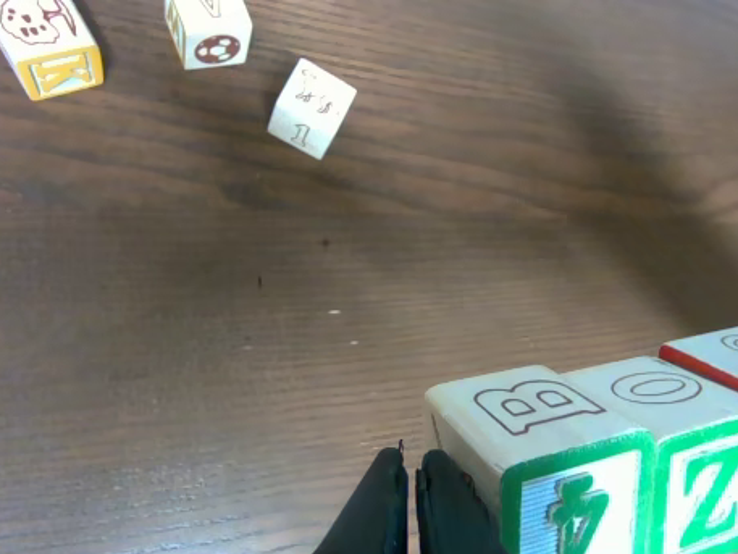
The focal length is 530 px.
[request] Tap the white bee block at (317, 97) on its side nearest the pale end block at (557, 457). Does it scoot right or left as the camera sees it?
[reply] left
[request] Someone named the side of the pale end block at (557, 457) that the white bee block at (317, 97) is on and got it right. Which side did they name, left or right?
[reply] left
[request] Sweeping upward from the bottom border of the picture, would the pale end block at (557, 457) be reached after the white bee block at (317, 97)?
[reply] no
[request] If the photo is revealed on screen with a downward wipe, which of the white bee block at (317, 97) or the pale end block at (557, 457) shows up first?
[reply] the white bee block
